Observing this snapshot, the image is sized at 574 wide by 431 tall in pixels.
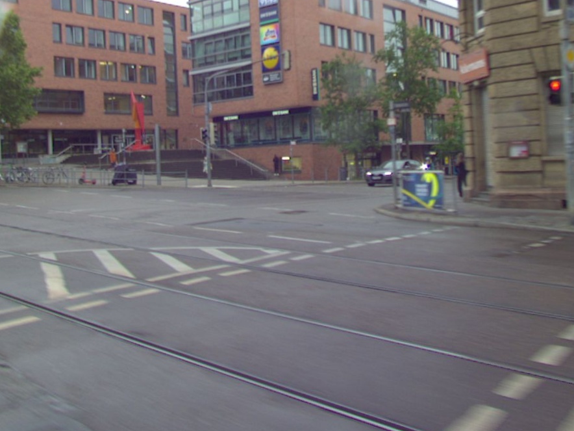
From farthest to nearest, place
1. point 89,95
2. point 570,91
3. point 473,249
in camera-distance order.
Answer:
point 89,95 > point 570,91 > point 473,249

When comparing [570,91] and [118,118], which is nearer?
[570,91]

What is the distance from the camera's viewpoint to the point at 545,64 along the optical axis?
16429 millimetres

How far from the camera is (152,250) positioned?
11357 mm

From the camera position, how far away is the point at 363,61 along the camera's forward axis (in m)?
60.1

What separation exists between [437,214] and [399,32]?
41.4 m

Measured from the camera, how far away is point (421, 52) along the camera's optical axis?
53567 millimetres

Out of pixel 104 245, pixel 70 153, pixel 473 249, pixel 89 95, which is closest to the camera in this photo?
pixel 473 249

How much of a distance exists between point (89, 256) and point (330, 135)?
152ft

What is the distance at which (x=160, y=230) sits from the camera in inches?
579

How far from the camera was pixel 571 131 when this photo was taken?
16582 millimetres

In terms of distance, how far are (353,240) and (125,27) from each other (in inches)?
2441

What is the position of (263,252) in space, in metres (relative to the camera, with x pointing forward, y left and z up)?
(10.90, 0.41, -0.59)

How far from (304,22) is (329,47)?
12.2 ft

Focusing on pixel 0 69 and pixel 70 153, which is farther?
pixel 70 153

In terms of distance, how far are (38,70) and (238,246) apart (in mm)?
54853

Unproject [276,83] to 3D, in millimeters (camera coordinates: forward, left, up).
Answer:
(52511, 931, 10500)

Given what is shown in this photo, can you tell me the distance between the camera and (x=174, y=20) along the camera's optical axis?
7369 cm

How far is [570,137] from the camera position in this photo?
1407 cm

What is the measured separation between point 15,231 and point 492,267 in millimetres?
11008

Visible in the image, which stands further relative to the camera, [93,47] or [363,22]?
[93,47]

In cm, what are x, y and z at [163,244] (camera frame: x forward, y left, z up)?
(1212, 233, -53)

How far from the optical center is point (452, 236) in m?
13.3
